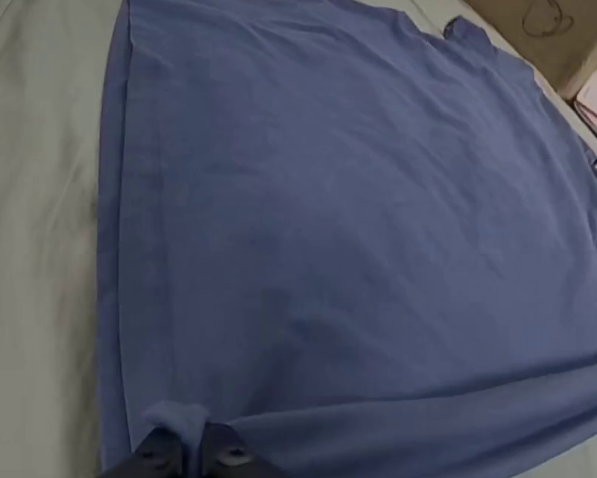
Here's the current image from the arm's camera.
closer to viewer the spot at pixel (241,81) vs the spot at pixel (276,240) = spot at pixel (276,240)
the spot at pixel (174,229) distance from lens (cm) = 19
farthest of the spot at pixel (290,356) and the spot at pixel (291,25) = spot at pixel (291,25)
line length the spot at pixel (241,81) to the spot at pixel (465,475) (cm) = 26
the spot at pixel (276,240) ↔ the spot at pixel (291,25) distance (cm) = 23
